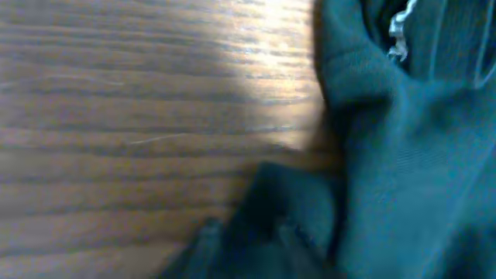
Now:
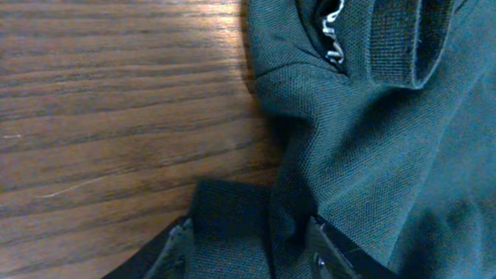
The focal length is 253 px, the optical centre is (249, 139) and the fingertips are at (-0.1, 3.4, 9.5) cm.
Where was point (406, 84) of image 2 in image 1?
[471, 81]
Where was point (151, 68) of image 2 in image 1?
[236, 45]
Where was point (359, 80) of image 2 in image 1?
[420, 75]
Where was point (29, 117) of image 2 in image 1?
[130, 69]
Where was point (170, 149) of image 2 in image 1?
[243, 119]
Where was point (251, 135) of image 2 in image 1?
[314, 119]
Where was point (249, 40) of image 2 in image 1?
[323, 27]
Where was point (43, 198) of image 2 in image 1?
[131, 143]
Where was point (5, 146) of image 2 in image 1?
[109, 91]
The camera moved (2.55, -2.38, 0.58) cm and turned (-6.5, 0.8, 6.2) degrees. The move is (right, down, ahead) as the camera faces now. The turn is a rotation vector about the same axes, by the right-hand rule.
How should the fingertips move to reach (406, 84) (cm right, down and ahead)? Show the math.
Same point in image 1: (471, 81)
Lens distortion: small
Without the rotation = (471, 81) rotated by (6.5, -0.8, -6.2) degrees = (464, 26)
Parallax in x = 464 - 406 = 58 px
Pixels from centre = 464 - 249 = 215 px
Depth = (focal length * move right - pixels from centre * move ahead) / parallax = (253 * 2.55 - 215 * 0.58) / 58 = (645.15 - 124.7) / 58 = 520.45 / 58 = 9.0 cm
Right of the camera = (x - centre x) * depth / focal length = (406 - 249) * 9.0 / 253 = 5.6 cm
Down from the camera = (y - centre y) * depth / focal length = (84 - 139) * 9.0 / 253 = -2.0 cm
Offset = (right, down, depth) - fingertips = (5.6, -2.0, 9.0) - (-0.1, 3.4, 9.5) = (5.7, -5.4, -0.5) cm
Would closing now pinch that exact spot? no
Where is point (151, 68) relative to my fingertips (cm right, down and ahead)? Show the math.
Same point in image 1: (236, 45)
Lens distortion: small
Without the rotation = (236, 45) rotated by (6.5, -0.8, -6.2) degrees = (220, 13)
Parallax in x = 220 - 151 = 69 px
Pixels from centre = 220 - 249 = -29 px
Depth = (focal length * move right - pixels from centre * move ahead) / parallax = (253 * 2.55 - (-29) * 0.58) / 69 = (645.15 - (-16.82)) / 69 = 661.97 / 69 = 9.6 cm
Right of the camera = (x - centre x) * depth / focal length = (151 - 249) * 9.6 / 253 = -3.7 cm
Down from the camera = (y - centre y) * depth / focal length = (68 - 139) * 9.6 / 253 = -2.7 cm
Offset = (right, down, depth) - fingertips = (-3.7, -2.7, 9.6) - (-0.1, 3.4, 9.5) = (-3.6, -6.1, 0.1) cm
Would closing now pinch that exact spot? no
